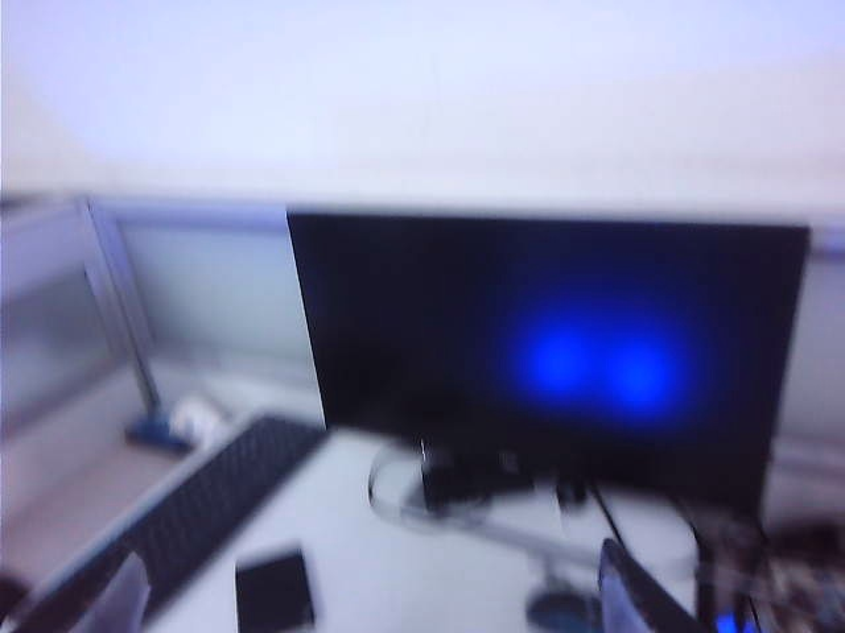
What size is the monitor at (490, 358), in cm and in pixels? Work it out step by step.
Real size ~ 53.4 cm
Edges: (312, 352), (783, 370)
Apparent size = sqrt((783 - 312)**2 + (370 - 352)**2) = 471 px
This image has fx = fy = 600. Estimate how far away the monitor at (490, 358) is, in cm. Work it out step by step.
Distance from the camera = focal length * real size / apparent size = 600 * 53.4 / 471 = 68.0 cm
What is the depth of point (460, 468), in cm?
82.2
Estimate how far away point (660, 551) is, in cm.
70.6
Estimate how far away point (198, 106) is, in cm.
86.6
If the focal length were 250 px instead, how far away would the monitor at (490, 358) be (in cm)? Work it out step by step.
Distance from the camera = focal length * real size / apparent size = 250 * 53.4 / 471 = 28.3 cm
